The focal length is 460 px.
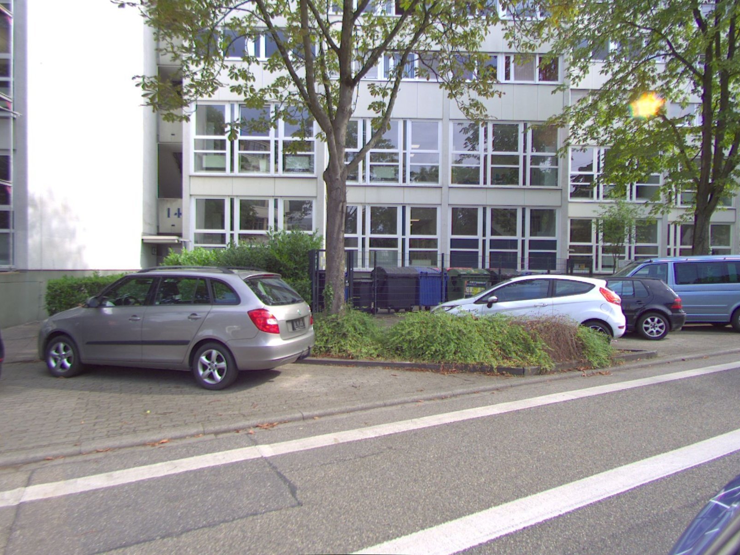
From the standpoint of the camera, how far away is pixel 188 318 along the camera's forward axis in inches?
226

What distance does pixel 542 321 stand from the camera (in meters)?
7.80

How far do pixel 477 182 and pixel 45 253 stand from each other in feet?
54.1

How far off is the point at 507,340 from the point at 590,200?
20656 millimetres

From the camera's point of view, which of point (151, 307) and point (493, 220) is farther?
point (493, 220)

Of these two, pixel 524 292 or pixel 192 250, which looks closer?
pixel 524 292

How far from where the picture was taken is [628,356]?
7.84 metres

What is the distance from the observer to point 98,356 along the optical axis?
20.2 feet

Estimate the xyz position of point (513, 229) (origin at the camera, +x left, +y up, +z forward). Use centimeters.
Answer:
(-782, 251, 2531)

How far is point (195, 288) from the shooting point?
19.5 ft

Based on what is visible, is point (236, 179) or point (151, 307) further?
point (236, 179)

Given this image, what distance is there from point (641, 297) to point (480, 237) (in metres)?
10.3

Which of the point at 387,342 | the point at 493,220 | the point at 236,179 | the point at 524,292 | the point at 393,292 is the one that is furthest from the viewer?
the point at 493,220

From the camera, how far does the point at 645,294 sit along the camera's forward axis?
35.2ft

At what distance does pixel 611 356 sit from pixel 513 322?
1.56 meters

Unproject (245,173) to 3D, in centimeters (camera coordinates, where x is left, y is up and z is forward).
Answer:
(507, 409, 1847)

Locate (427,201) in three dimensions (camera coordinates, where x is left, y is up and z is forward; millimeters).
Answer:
(-2553, 3258, 20617)

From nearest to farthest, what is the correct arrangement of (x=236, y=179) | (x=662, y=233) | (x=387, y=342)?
(x=387, y=342)
(x=236, y=179)
(x=662, y=233)

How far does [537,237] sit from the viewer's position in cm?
2096

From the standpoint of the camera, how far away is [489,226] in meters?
20.9

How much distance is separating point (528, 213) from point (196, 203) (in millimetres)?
14439

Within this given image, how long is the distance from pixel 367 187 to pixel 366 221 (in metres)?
1.45

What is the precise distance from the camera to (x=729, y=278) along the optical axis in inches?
480
